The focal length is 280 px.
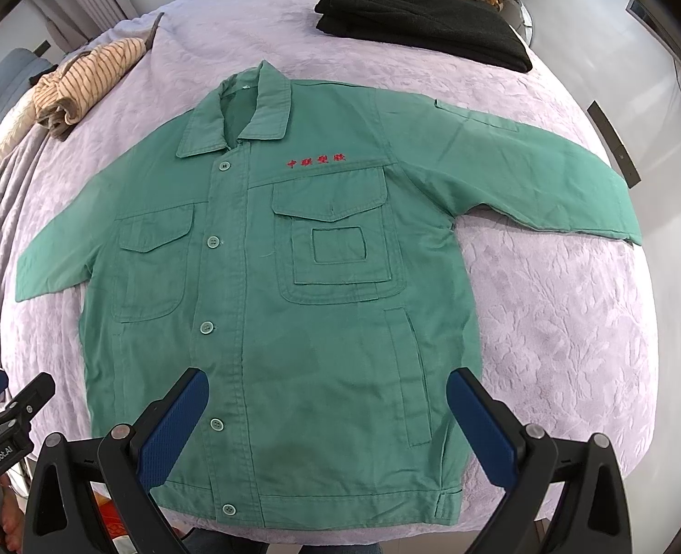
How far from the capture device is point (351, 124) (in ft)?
1.117

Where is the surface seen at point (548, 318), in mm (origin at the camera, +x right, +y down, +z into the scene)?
(240, 44, 258)

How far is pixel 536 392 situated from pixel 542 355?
43mm

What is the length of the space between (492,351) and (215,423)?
308mm

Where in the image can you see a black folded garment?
[425, 26]

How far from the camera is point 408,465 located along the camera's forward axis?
0.738 ft

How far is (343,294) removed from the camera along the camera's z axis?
29.0 cm

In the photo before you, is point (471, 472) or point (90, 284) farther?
point (90, 284)

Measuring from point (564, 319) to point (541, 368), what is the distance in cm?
6.7

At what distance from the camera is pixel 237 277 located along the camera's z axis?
0.307 metres

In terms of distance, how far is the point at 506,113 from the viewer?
338 millimetres

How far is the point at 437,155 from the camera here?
0.320m

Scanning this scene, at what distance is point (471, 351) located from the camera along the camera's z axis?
0.833 feet

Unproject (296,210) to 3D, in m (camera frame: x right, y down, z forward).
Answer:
(-0.051, -0.079, 0.323)

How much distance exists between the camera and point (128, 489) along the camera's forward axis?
39 mm

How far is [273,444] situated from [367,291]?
0.611 ft

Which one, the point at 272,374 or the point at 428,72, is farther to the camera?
the point at 428,72

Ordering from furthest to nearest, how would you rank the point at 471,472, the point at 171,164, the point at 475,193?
the point at 171,164 → the point at 475,193 → the point at 471,472
